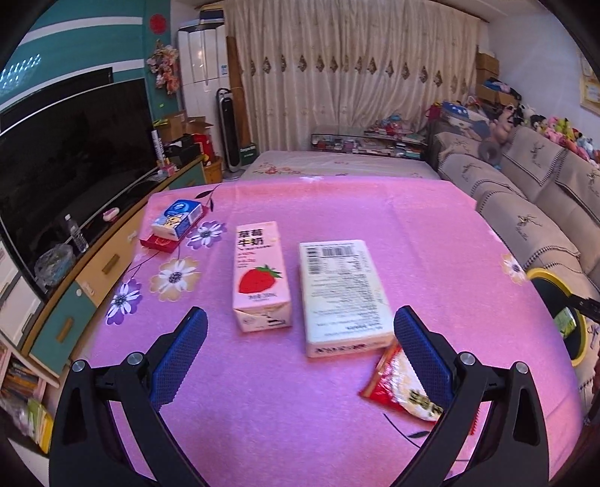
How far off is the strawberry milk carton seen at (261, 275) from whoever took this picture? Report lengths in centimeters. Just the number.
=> 20.2
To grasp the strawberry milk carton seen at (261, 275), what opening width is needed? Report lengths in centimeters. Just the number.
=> 4.6
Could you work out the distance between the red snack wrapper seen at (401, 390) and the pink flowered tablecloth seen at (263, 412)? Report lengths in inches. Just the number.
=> 4.3
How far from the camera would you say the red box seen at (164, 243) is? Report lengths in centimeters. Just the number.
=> 29.5
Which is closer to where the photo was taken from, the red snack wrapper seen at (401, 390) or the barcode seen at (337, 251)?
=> red snack wrapper
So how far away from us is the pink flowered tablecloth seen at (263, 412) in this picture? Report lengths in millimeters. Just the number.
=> 142
